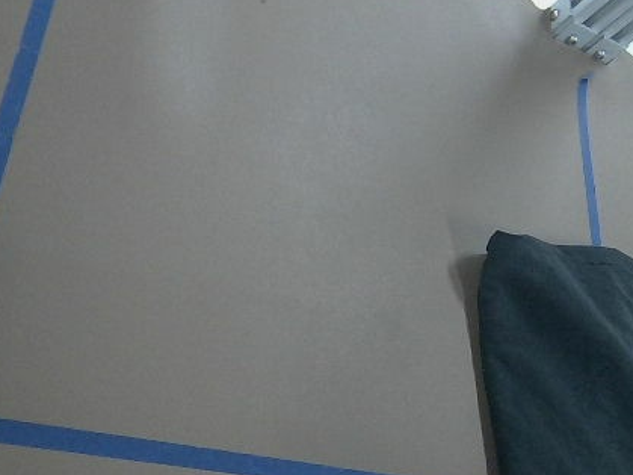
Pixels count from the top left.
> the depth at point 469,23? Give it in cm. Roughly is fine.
55 centimetres
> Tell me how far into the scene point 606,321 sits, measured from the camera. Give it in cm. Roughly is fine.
46 centimetres
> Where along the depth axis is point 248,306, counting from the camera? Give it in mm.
365 millimetres
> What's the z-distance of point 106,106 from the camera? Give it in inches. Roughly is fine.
15 inches
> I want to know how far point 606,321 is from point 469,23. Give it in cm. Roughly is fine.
25 centimetres
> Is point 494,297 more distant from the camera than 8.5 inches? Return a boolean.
true
